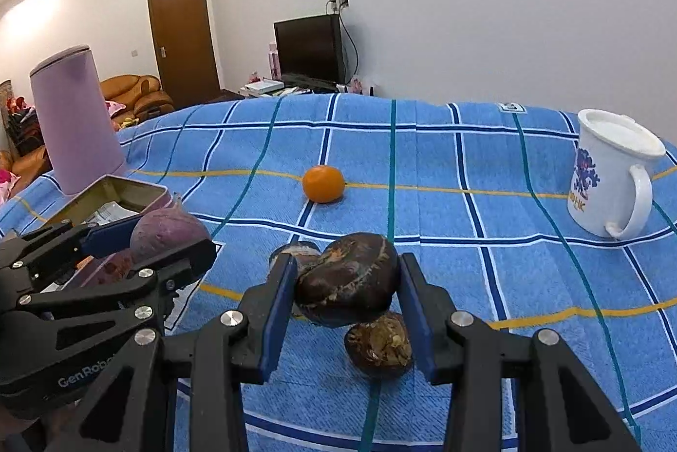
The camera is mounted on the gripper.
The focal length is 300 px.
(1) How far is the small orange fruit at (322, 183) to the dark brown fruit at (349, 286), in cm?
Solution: Approx. 19.0cm.
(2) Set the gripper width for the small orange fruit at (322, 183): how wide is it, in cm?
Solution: Approx. 3.9cm.
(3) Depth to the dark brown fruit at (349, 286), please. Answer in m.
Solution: Approx. 0.094m.
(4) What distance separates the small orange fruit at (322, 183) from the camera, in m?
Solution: Approx. 0.279m.
